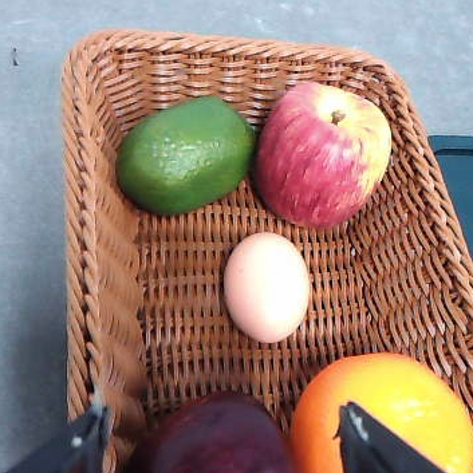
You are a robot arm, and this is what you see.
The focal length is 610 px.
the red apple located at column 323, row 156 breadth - 2.6 inches
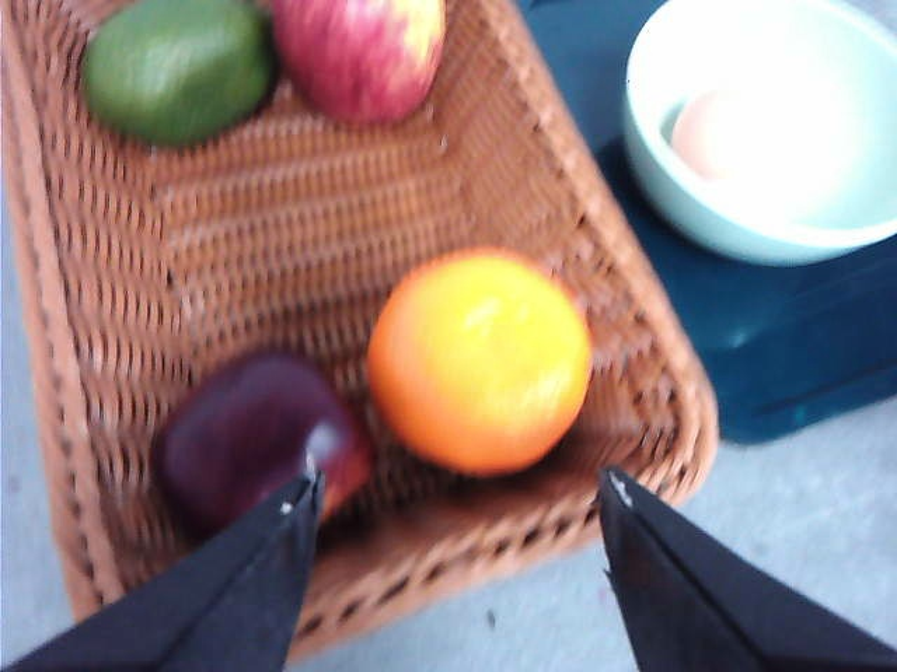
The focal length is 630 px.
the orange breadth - 2.9 inches
